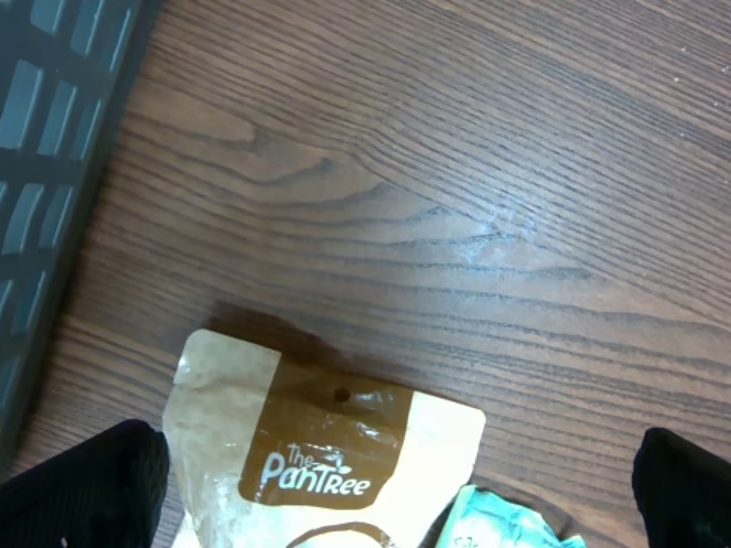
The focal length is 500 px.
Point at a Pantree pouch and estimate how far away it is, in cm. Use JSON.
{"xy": [323, 455], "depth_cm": 22.8}
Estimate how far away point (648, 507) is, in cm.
9.1
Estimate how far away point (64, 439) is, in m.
0.252
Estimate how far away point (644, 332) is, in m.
0.266
